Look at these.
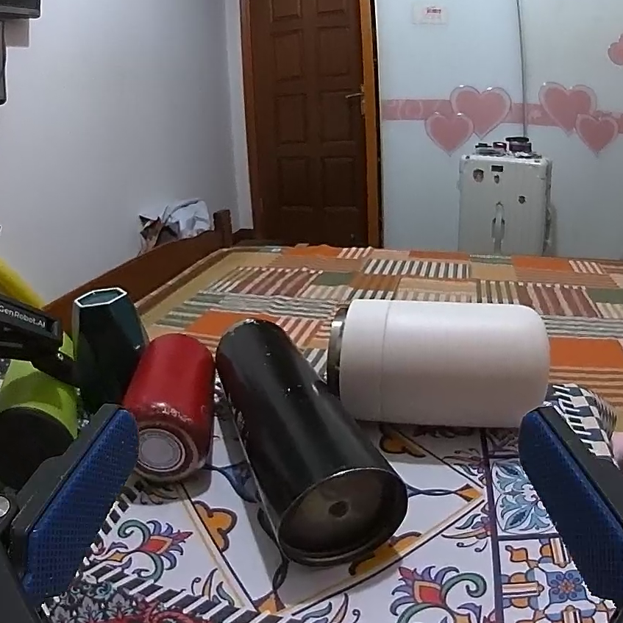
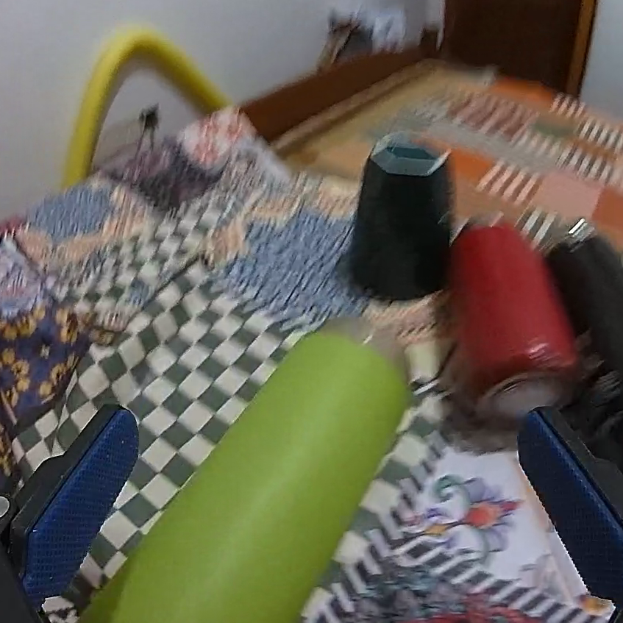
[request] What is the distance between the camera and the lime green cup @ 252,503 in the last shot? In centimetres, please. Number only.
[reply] 12
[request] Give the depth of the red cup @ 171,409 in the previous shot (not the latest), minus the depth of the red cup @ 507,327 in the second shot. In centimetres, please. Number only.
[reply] 4
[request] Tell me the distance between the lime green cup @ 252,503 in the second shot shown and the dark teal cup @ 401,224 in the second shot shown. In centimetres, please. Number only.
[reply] 19
